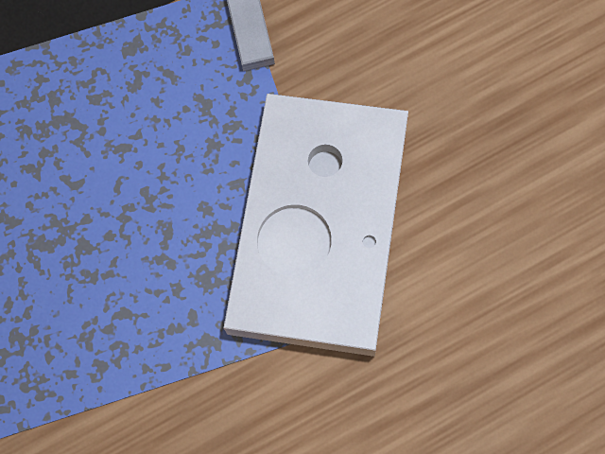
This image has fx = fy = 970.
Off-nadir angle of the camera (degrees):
18
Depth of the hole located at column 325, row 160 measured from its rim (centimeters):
1
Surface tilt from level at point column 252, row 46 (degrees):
0
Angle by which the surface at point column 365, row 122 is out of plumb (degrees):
90
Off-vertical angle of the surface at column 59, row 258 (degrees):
90
